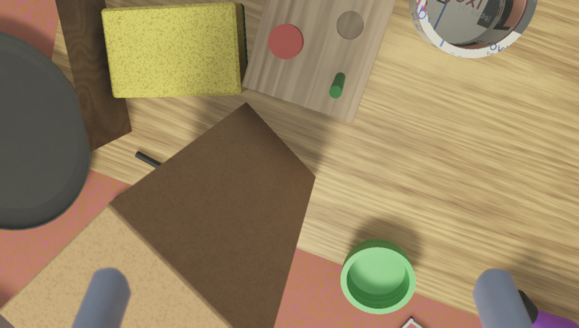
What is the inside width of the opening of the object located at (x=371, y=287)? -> 2 inches
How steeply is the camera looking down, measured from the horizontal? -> 72 deg
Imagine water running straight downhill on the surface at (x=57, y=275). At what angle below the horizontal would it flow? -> 0 deg
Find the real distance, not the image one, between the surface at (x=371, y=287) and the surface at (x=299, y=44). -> 8 inches
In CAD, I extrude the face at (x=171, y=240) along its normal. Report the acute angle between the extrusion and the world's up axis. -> 90 deg
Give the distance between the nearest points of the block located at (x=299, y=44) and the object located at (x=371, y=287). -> 4 inches
